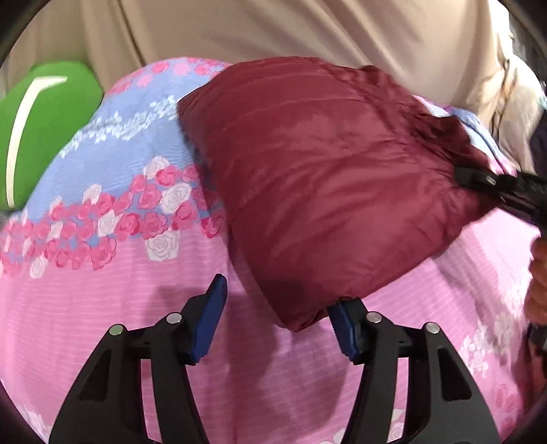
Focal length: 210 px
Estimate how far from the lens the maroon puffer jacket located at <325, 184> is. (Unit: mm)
116 mm

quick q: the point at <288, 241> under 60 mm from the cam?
no

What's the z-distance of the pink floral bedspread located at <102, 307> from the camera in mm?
115 mm

